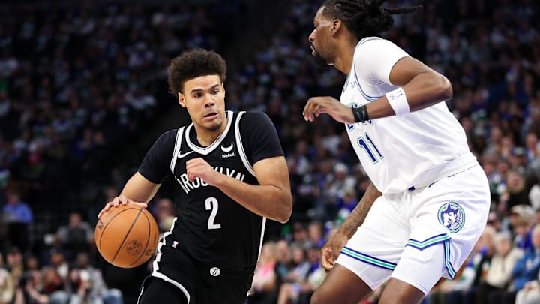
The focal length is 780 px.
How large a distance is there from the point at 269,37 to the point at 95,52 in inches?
199

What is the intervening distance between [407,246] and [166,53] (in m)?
18.7

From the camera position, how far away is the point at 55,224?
16.7 metres

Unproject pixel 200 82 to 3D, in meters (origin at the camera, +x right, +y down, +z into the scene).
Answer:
(-0.43, -0.43, 4.88)

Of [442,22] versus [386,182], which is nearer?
[386,182]

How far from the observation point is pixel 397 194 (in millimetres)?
4531

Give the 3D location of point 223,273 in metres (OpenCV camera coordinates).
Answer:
(-0.28, 0.74, 4.79)

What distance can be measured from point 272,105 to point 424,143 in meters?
13.8

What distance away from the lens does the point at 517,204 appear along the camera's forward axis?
33.9 feet

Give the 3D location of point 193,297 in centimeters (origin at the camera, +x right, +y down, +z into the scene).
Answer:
(-46, 87, 469)

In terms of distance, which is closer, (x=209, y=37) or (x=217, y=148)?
(x=217, y=148)

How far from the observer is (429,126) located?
432 cm

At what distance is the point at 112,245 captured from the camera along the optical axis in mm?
4805

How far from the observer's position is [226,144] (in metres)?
4.87

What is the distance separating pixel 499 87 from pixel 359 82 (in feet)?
37.7

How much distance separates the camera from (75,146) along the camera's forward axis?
18.9m

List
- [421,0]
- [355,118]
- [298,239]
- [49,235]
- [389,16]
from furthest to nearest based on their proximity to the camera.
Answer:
[421,0], [49,235], [298,239], [389,16], [355,118]

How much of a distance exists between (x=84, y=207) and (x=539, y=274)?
10.7m

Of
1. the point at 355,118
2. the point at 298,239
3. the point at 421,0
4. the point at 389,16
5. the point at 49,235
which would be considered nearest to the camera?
the point at 355,118

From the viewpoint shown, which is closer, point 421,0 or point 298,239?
point 298,239

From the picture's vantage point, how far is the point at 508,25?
57.3 ft

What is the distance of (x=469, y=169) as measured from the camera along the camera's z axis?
4.38m

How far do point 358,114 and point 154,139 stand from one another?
16.7m
